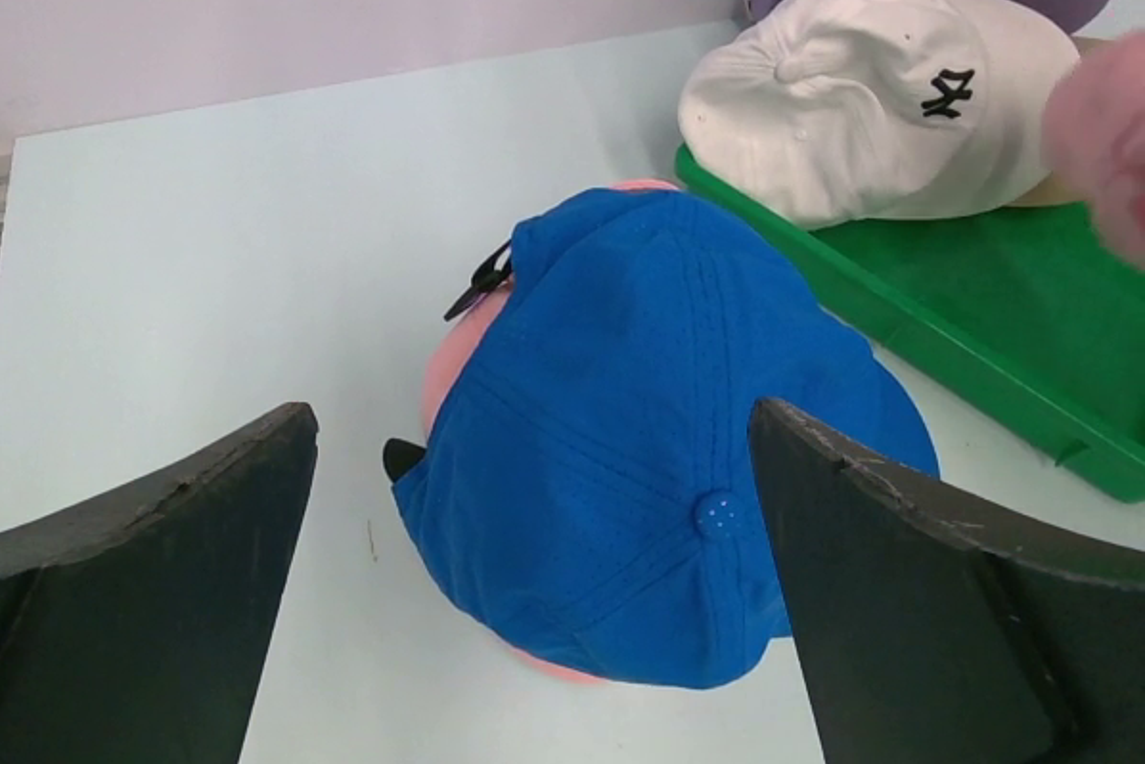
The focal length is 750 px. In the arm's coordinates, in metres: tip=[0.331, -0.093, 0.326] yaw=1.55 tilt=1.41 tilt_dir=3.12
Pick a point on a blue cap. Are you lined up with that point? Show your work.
Blue cap: at (581, 514)
Spot straight below the gripper: (536, 550)
Error right in the picture ≈ 0.014 m
Error up in the picture ≈ 0.009 m
Picture right, in the arm's axes = (cos(yaw), sin(yaw)) = (cos(1.55), sin(1.55)) = (0.021, 1.000)
Picture up, in the arm's axes = (-sin(yaw), cos(yaw)) = (-1.000, 0.021)
Move = error right * picture right + error up * picture up = 0.014 * (0.021, 1.000) + 0.009 * (-1.000, 0.021) = (-0.009, 0.014) m
Target = tip + move = (0.331, -0.093) + (-0.009, 0.014) = (0.322, -0.079) m
Length of the move = sqrt((-0.009)^2 + 0.014^2) = 0.017 m
Lined up (within 0.02 m)? 0.017 < 0.02, so yes
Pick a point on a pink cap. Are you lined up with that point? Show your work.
Pink cap: at (1096, 108)
Spot straight below the gripper: (536, 550)
Error right in the picture ≈ 0.286 m
Error up in the picture ≈ 0.226 m
Picture right, in the arm's axes = (cos(yaw), sin(yaw)) = (cos(1.55), sin(1.55)) = (0.021, 1.000)
Picture up, in the arm's axes = (-sin(yaw), cos(yaw)) = (-1.000, 0.021)
Move = error right * picture right + error up * picture up = 0.286 * (0.021, 1.000) + 0.226 * (-1.000, 0.021) = (-0.220, 0.291) m
Target = tip + move = (0.331, -0.093) + (-0.220, 0.291) = (0.111, 0.198) m
Length of the move = sqrt((-0.220)^2 + 0.291^2) = 0.365 m
Lined up (within 0.02 m)? 0.365 >= 0.02, so no
